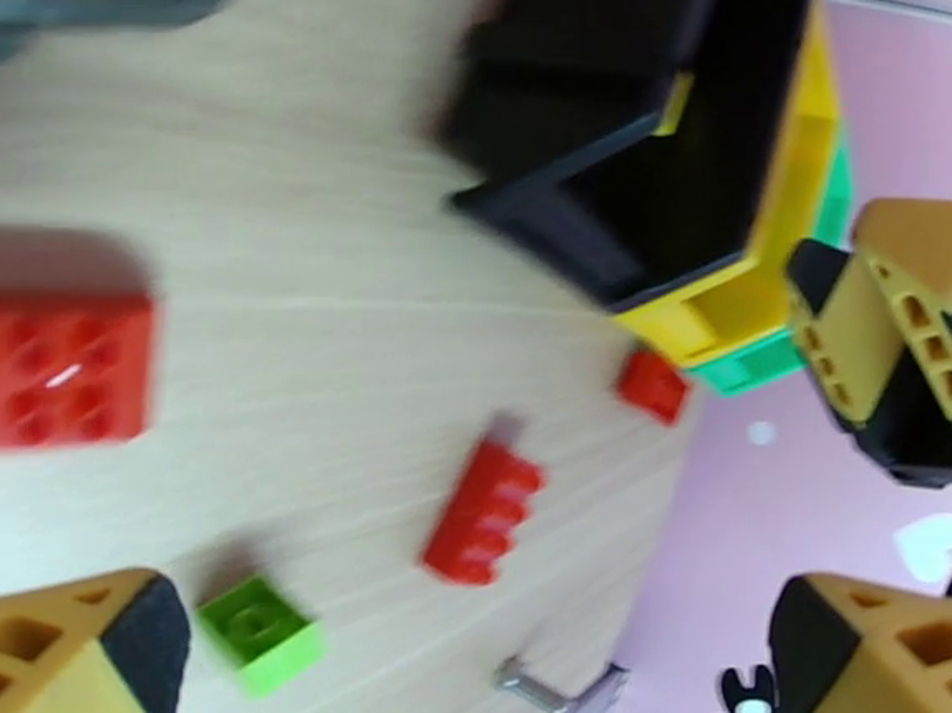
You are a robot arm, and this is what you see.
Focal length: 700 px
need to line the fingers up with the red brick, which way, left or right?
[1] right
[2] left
2
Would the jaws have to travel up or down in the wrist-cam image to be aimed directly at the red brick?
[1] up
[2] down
1
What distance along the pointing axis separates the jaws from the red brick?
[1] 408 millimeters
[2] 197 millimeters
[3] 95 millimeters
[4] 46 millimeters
4
